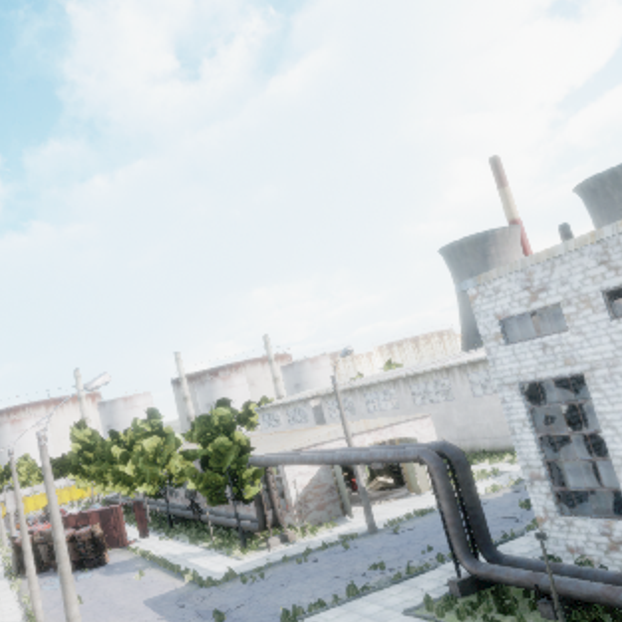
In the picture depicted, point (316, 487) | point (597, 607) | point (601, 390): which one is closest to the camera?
point (597, 607)

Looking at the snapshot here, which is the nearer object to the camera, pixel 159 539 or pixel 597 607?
pixel 597 607

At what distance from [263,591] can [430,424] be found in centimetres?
2246

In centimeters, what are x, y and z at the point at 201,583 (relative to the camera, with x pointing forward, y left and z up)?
(3212, 579, -1401)

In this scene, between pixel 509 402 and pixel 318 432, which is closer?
pixel 509 402

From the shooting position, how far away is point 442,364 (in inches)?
2478

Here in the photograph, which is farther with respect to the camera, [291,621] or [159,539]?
[159,539]

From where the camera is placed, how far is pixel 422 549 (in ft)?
104

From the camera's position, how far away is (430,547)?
31158mm

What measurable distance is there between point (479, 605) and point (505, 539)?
8179 mm

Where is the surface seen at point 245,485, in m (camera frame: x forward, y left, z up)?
(39.06, 4.31, -10.84)

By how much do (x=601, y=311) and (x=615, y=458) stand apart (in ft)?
16.5

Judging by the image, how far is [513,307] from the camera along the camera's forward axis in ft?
86.1

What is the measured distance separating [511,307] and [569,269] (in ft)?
9.52

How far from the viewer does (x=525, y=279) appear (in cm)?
2561

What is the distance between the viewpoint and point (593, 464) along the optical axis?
2871cm

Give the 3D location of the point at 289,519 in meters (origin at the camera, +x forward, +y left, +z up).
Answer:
(42.68, 1.79, -13.94)

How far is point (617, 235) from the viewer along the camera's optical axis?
22.5m

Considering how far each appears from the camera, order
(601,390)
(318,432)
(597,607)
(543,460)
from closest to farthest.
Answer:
1. (597,607)
2. (601,390)
3. (543,460)
4. (318,432)

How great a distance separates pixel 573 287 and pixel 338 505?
2503 cm

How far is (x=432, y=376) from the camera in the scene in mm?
62994

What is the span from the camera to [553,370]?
2523cm

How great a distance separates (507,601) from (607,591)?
4677 mm
